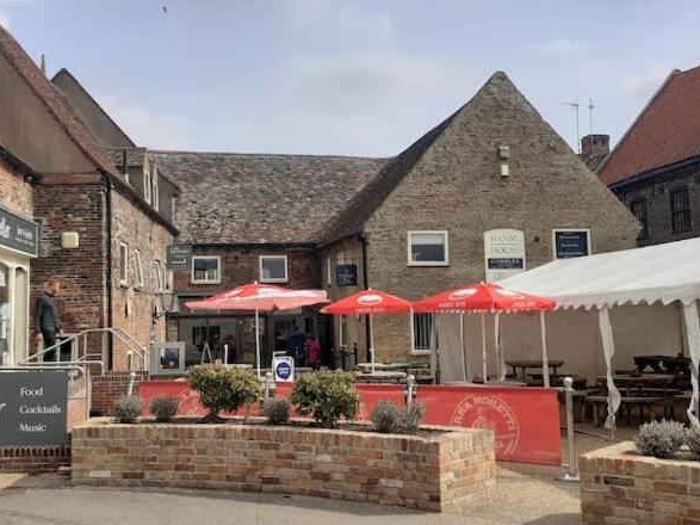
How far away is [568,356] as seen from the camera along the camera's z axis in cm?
1997

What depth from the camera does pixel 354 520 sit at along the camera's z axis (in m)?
7.38

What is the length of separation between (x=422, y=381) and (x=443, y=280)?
6290 mm

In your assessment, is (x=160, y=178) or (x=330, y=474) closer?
(x=330, y=474)

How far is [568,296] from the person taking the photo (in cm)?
1455

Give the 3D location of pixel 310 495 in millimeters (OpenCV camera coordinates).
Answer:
(-399, 2324, 8330)

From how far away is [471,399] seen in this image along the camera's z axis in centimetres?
1089

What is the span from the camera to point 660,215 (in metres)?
31.2

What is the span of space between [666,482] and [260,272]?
27125mm

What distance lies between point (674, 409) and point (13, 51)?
16.0 meters

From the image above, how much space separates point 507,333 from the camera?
20.9 metres

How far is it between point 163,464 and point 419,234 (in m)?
18.4

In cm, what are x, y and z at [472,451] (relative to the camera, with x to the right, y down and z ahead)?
(120, 185, 832)

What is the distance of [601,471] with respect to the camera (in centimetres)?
701

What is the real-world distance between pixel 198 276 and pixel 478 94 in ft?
42.6

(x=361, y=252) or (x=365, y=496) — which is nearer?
(x=365, y=496)

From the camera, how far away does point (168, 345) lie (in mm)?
18032

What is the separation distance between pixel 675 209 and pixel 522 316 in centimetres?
1292

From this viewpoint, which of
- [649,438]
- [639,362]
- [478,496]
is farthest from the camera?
[639,362]

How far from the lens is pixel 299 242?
33094 millimetres

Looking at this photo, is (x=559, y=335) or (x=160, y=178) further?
(x=160, y=178)

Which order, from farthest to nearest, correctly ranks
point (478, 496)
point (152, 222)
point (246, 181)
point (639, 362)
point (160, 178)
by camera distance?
point (246, 181) > point (160, 178) > point (152, 222) > point (639, 362) > point (478, 496)

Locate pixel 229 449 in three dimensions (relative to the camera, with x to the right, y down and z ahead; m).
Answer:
(-1.26, 1.95, 8.64)
